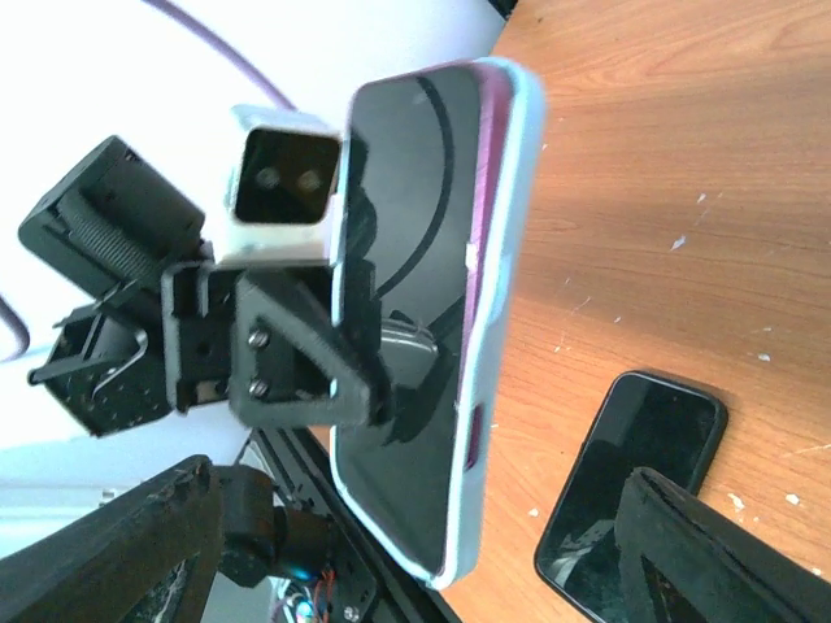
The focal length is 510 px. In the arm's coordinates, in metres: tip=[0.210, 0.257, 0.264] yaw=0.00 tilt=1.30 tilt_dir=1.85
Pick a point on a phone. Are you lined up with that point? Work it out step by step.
Phone: pixel (443, 146)
Where the gripper would land if lowered straight down: below the picture
Error right in the picture ≈ 0.019 m
Error up in the picture ≈ 0.079 m
Picture right, in the arm's axes = (cos(yaw), sin(yaw)) = (cos(0.00), sin(0.00)) = (1.000, 0.000)
Picture up, in the arm's axes = (-sin(yaw), cos(yaw)) = (0.000, 1.000)
Move = error right × picture right + error up × picture up = 0.019 × (1.000, 0.000) + 0.079 × (0.000, 1.000) = (0.019, 0.079) m
Goal = tip + move = (0.210, 0.257) + (0.019, 0.079) = (0.229, 0.336) m
Distance to move = √(0.019² + 0.079²) = 0.081 m
Lined up (within 0.02 m)? 0.081 ≥ 0.02, so no
